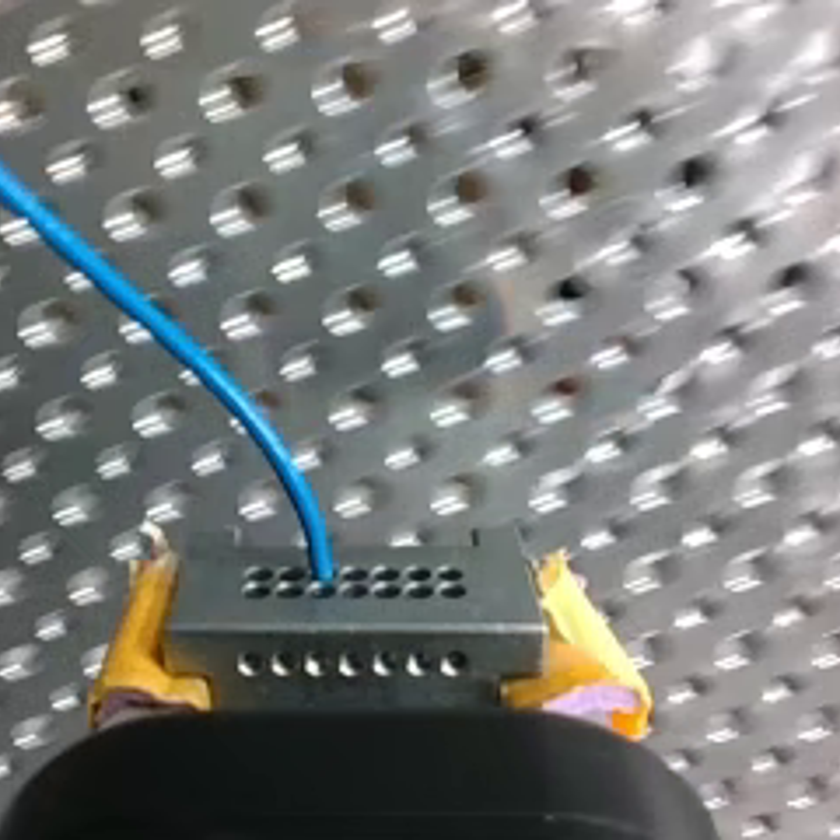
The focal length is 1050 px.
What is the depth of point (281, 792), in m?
0.081
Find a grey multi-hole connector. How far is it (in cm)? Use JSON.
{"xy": [411, 635], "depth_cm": 12.0}
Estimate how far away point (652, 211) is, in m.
0.190
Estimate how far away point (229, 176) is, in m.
0.192
